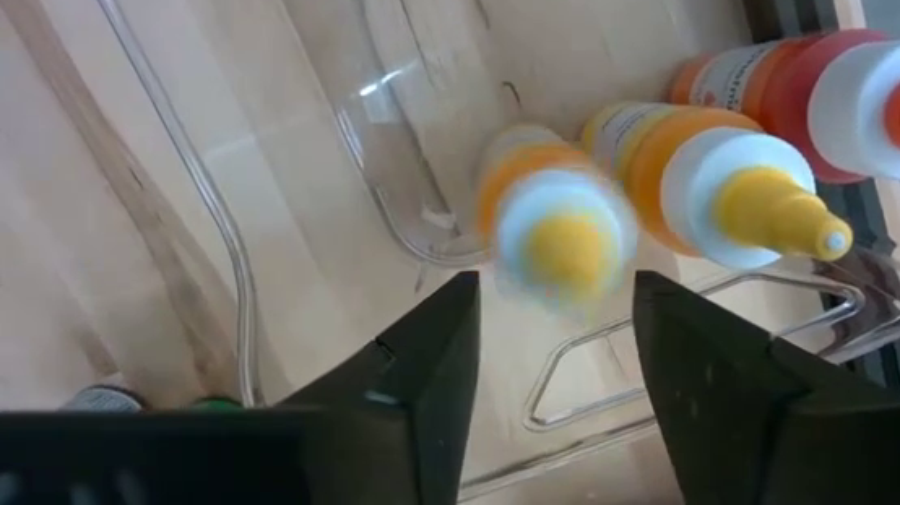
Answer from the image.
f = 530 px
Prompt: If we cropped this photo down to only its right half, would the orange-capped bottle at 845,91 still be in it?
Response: Yes

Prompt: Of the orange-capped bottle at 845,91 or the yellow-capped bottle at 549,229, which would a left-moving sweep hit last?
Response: The yellow-capped bottle

